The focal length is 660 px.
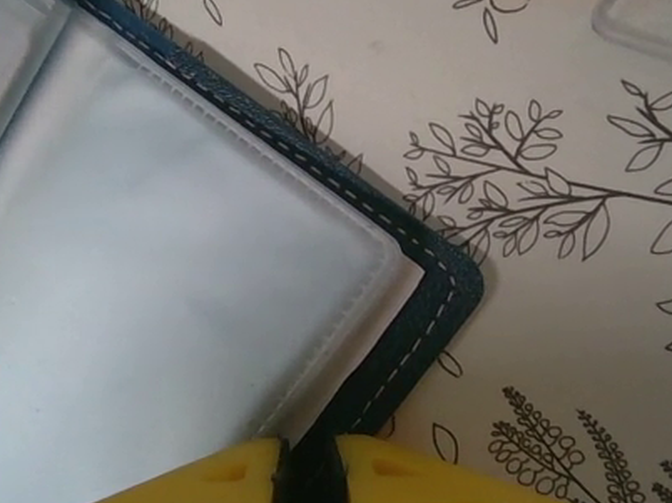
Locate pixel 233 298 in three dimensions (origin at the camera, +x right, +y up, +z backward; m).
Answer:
(-0.014, -0.006, -0.091)

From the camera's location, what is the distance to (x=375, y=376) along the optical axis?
93 mm

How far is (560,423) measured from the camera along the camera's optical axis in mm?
93

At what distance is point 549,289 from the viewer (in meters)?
0.092

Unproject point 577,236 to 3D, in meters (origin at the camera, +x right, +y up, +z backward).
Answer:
(0.033, 0.002, -0.091)

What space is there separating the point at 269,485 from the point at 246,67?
5.9 centimetres

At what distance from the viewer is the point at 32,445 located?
3.90 inches

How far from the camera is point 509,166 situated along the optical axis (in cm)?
9.2

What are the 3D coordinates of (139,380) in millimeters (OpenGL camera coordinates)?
(-29, -19, -95)

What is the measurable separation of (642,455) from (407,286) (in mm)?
39

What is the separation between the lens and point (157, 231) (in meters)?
0.093

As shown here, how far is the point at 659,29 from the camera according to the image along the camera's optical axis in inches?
3.41

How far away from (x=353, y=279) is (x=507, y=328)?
23 millimetres

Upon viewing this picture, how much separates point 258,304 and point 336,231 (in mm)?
15

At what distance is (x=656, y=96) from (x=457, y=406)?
0.166 ft

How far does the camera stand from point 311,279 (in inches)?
3.52

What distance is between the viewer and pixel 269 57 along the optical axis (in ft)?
0.318

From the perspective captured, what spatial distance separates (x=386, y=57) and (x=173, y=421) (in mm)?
61
